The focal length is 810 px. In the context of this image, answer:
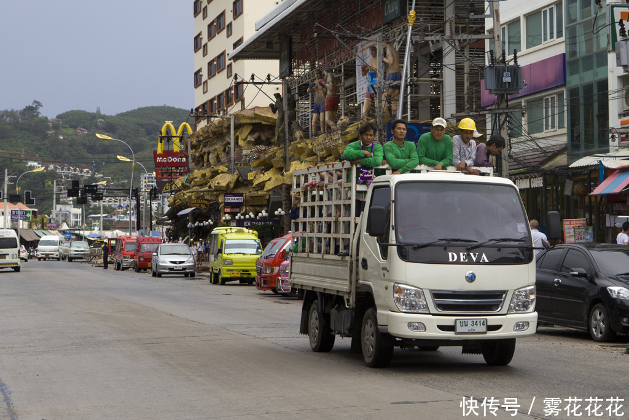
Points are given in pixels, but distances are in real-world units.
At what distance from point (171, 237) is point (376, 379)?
6580 cm

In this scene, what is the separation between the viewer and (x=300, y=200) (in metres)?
12.0

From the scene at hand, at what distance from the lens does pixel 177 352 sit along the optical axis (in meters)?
11.7

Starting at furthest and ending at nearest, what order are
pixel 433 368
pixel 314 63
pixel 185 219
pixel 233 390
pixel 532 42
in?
pixel 185 219
pixel 314 63
pixel 532 42
pixel 433 368
pixel 233 390

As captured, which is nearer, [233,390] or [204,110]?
[233,390]

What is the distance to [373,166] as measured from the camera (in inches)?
396

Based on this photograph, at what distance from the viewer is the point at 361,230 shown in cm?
996

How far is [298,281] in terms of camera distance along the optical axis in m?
12.1

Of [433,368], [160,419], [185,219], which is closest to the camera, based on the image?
[160,419]

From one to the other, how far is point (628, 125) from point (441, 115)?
1478 centimetres

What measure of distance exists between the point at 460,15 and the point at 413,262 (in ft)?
103

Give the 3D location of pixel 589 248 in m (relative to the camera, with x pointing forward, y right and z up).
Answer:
(13.86, 4.73, -0.66)

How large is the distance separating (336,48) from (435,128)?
3493 cm

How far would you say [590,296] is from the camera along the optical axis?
1306 centimetres

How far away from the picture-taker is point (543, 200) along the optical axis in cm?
3084

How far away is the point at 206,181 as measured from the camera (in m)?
67.6

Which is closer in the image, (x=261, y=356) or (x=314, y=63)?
(x=261, y=356)

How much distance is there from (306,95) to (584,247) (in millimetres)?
38701

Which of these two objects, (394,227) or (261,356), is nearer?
(394,227)

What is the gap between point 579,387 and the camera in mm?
8555

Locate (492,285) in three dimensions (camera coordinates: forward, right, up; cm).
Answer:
(905, 200, -84)

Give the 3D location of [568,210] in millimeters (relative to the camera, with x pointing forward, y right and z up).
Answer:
(29219, 9217, 0)

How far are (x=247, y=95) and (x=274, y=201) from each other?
21.5 meters
